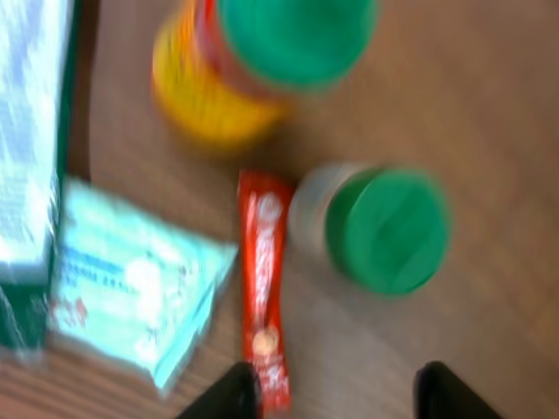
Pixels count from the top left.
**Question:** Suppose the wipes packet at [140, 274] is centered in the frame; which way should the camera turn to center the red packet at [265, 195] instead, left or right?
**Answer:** Right

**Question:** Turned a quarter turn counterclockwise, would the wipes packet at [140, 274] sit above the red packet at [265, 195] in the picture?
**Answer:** No

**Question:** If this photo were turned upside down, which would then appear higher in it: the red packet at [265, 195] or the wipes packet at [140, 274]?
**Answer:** The wipes packet

